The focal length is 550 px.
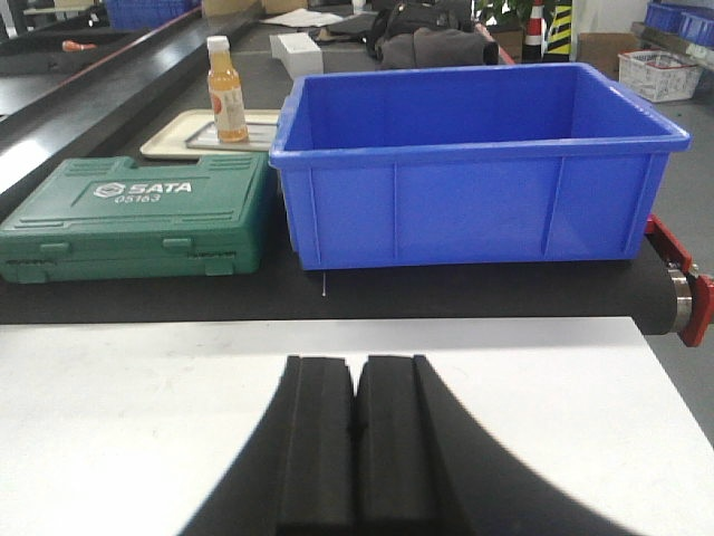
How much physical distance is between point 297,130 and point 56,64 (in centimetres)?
192.8

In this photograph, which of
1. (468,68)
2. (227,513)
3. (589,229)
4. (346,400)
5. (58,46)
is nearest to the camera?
(227,513)

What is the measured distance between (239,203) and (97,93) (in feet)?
3.033

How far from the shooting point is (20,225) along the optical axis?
0.720 metres

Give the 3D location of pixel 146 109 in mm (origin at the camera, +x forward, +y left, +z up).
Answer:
(1275, 481, 323)

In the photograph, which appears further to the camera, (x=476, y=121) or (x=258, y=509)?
(x=476, y=121)

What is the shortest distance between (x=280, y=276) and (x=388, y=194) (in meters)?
0.186

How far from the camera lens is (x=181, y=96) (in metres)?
1.425

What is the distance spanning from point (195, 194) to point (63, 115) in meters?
0.729

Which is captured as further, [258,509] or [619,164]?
[619,164]

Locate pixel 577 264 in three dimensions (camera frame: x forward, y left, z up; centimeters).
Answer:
(71.7, -28.5, -1.7)

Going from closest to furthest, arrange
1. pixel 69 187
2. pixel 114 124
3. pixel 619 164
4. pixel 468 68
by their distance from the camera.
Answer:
pixel 619 164 < pixel 69 187 < pixel 468 68 < pixel 114 124

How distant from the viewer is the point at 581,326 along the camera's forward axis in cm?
66.7

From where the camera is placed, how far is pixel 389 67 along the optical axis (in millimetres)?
1292

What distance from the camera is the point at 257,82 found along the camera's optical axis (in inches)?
60.59

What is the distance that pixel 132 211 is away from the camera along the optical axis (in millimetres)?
736

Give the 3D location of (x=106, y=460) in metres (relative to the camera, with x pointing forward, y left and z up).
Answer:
(0.540, 0.242, -0.203)

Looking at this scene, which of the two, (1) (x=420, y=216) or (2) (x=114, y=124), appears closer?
(1) (x=420, y=216)

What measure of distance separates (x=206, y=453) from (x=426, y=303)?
31.1 cm

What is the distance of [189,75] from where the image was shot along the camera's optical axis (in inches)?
59.78

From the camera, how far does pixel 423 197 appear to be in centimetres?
65.8

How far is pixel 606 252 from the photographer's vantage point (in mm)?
696

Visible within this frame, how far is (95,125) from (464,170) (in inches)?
28.83
